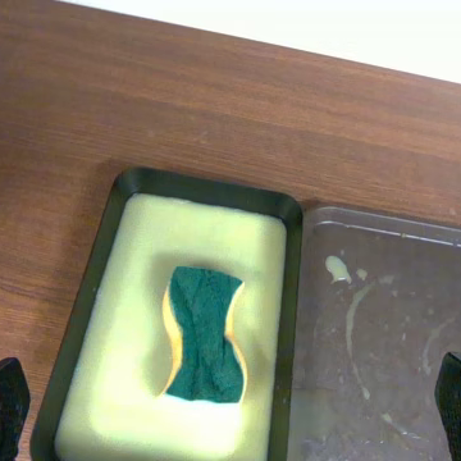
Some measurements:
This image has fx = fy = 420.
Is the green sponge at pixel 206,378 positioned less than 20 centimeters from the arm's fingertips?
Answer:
No.
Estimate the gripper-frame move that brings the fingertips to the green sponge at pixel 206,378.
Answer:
Left: 2.3 centimeters; down: 18.3 centimeters; forward: 17.9 centimeters.
